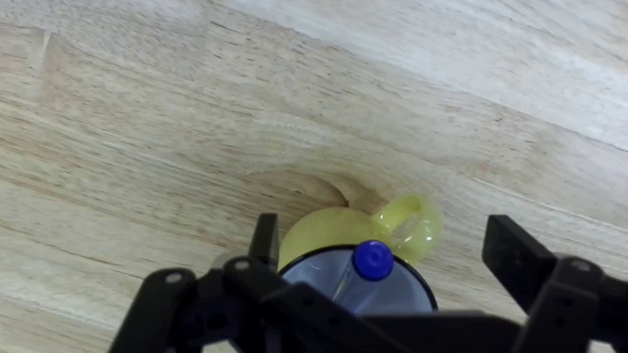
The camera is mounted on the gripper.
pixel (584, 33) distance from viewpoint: 25.1 cm
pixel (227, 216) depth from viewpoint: 27.8 cm
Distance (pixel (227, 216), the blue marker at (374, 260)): 14.2 cm
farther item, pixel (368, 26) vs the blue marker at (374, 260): Pixel (368, 26)
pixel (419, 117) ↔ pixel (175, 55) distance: 16.7 cm
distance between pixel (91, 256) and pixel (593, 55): 37.5 cm
